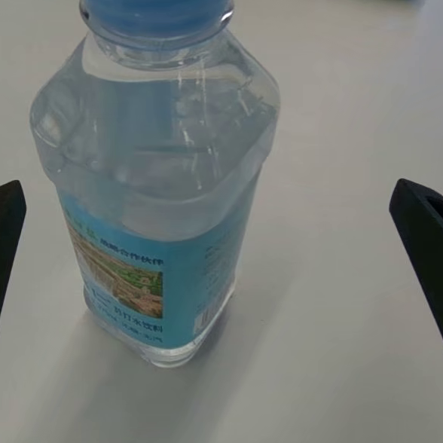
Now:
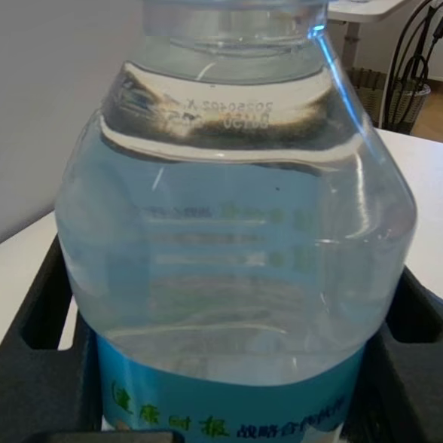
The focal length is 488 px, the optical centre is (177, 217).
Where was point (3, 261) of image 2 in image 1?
out of view
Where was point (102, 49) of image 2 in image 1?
out of view
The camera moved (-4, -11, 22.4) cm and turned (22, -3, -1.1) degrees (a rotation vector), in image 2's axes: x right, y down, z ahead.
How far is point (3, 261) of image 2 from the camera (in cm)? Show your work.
Match in image 1: out of view, so can't triangulate
Estimated depth ≈ 29.5 cm
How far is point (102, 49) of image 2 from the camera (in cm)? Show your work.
Match in image 1: out of view, so can't triangulate
Estimated depth ≈ 33.2 cm
